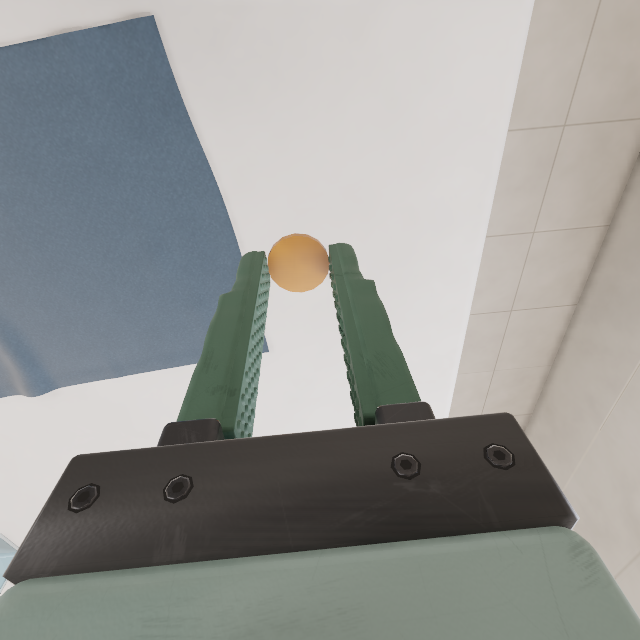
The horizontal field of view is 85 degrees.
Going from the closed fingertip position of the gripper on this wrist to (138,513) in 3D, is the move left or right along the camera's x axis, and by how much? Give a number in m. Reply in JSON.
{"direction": "left", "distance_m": 0.018}

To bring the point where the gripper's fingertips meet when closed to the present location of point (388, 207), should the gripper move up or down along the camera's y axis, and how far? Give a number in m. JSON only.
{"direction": "up", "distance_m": 0.067}

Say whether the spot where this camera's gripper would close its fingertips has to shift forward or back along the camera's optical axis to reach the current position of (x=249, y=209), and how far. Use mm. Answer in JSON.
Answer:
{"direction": "forward", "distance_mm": 121}

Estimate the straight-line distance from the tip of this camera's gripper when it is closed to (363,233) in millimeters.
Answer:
154

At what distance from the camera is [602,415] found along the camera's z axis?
1214 millimetres

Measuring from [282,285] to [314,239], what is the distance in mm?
27

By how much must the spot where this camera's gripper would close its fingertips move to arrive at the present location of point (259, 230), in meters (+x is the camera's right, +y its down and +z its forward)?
(-0.041, -0.049, 0.131)

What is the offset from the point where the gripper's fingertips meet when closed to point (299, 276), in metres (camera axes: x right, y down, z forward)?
(0.000, 0.006, 0.000)

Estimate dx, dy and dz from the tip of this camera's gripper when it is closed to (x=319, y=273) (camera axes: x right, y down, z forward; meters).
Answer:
(0.010, 0.005, 0.000)

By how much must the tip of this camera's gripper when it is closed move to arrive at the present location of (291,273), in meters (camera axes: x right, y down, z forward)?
(-0.003, 0.005, -0.001)

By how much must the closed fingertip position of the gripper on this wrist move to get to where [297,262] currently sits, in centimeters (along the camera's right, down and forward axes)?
(0.0, 0.0, -0.4)

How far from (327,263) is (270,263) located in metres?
0.026

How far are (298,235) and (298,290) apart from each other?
1.08 inches

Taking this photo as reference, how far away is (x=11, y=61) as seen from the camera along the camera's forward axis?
22.3 centimetres

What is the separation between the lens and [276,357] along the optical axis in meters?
0.378

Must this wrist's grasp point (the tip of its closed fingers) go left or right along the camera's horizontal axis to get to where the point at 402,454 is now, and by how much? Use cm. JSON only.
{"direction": "right", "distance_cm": 2.4}

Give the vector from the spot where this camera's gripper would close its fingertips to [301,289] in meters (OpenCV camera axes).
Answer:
(0.001, 0.012, 0.004)

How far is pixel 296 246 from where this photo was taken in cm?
15.7

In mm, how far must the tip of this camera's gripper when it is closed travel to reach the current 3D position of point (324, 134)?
145

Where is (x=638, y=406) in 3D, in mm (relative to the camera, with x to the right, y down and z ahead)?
(973, 264, 1071)
